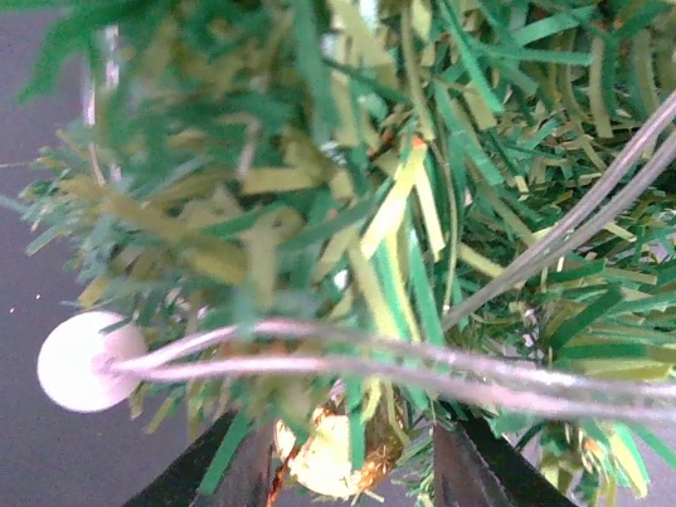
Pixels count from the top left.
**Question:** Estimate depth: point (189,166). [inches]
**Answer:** 2.7 in.

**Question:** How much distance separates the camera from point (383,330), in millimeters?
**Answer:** 69 mm.

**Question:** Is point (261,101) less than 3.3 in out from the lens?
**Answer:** Yes.

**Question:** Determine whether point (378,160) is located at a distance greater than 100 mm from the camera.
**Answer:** No.

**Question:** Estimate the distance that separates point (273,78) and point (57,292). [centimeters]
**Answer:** 32.1 cm.

